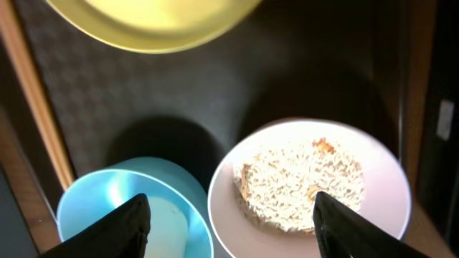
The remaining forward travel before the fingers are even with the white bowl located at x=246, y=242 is 0.050 metres.
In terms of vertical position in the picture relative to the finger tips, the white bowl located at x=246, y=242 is further down.
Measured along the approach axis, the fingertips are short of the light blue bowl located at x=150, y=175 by 0.057 metres.
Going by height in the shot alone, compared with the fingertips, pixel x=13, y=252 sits lower.
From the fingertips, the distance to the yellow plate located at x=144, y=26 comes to 0.144 metres.
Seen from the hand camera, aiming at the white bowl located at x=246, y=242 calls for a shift down.
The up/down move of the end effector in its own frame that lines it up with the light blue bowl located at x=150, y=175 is 0.023 metres down.
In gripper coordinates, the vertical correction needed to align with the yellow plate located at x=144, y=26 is 0.069 metres up.
